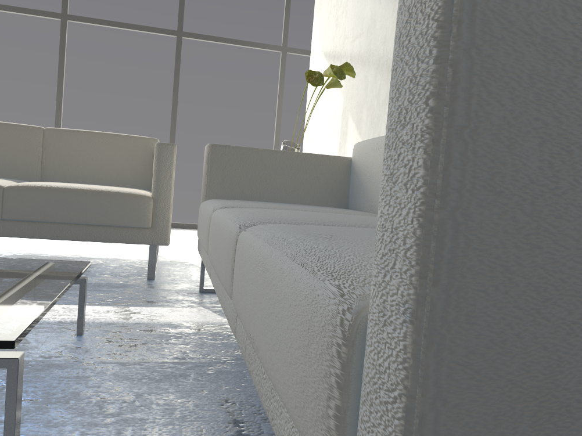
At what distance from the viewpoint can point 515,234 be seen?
0.93ft

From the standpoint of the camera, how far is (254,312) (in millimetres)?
646

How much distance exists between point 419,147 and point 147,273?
6.79 ft

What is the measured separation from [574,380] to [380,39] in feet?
8.05

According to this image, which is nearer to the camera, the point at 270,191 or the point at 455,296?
the point at 455,296

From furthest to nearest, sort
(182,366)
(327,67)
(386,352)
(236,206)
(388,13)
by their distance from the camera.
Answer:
1. (327,67)
2. (388,13)
3. (236,206)
4. (182,366)
5. (386,352)

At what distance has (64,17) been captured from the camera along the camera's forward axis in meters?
4.37

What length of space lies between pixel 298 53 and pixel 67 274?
4040mm

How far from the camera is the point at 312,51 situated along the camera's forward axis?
378cm

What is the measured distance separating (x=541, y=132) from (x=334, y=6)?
3.31 m

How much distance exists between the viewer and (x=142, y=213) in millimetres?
2163

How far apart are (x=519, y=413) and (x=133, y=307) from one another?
5.20ft

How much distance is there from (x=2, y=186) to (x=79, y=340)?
1034 millimetres

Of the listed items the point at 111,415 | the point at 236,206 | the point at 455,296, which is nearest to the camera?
the point at 455,296

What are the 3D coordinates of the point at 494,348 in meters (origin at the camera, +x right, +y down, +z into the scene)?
(0.11, 0.07, 0.28)

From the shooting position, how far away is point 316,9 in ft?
12.3

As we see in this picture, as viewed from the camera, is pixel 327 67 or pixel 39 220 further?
pixel 327 67

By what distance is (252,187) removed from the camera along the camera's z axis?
2.05 meters

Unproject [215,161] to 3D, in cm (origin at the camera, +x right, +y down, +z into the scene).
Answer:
(-29, -22, 201)

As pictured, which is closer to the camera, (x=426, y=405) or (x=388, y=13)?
(x=426, y=405)

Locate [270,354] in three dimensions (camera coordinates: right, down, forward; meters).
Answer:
(-0.02, 0.14, 0.54)

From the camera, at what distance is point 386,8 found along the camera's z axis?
2482 mm

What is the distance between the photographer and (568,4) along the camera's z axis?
0.28 m
